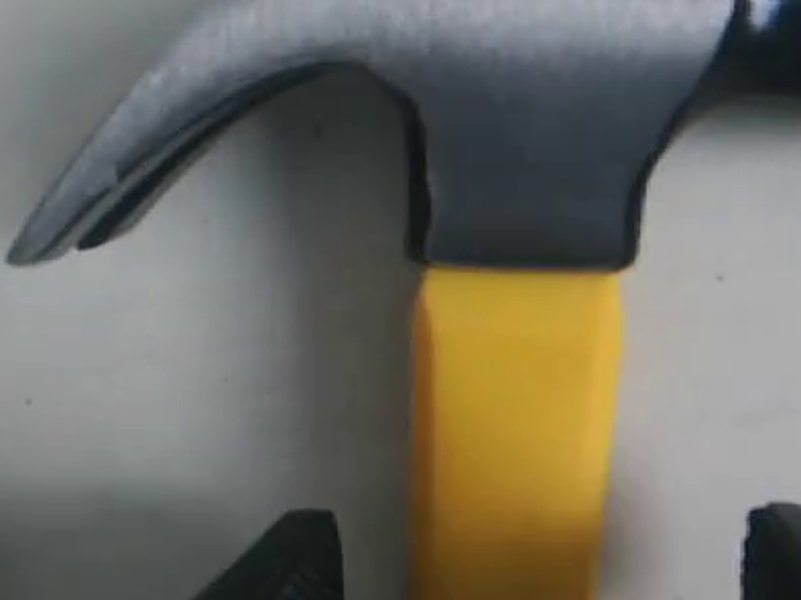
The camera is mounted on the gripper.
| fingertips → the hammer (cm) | 6.3 |
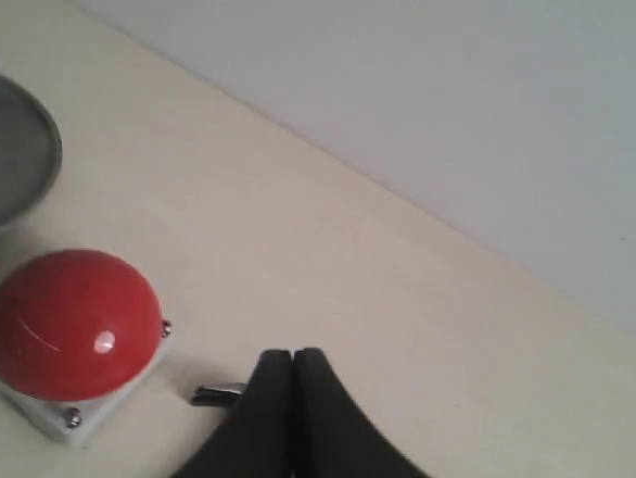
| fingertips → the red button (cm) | 19.0 |
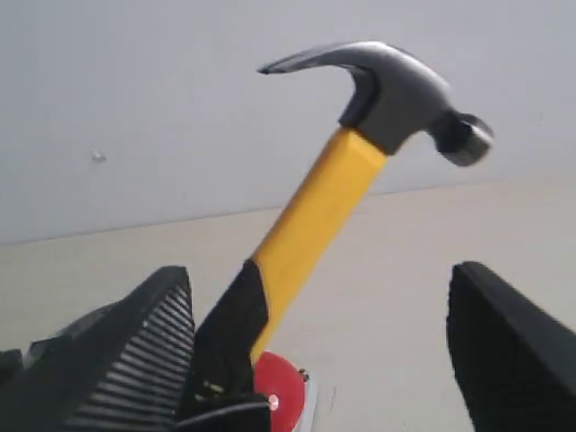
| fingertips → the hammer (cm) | 16.9 |
